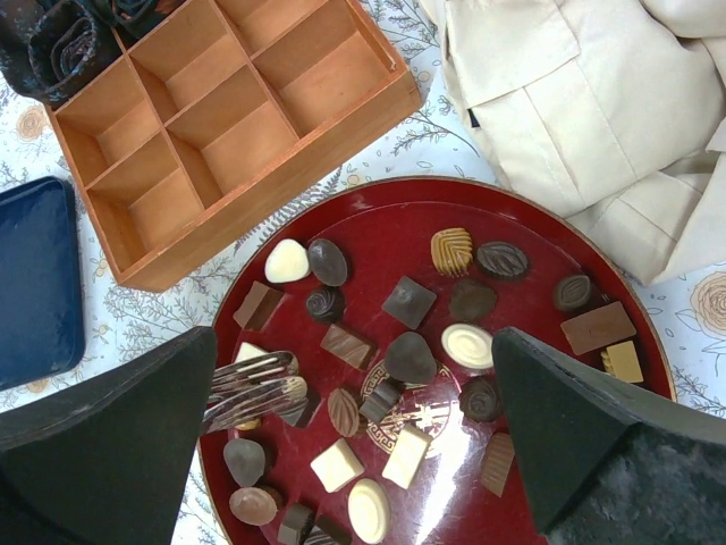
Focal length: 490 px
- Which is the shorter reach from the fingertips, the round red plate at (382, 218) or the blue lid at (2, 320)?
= round red plate
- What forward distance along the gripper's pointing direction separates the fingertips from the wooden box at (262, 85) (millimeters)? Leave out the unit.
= 255
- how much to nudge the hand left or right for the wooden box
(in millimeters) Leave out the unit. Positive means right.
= -68
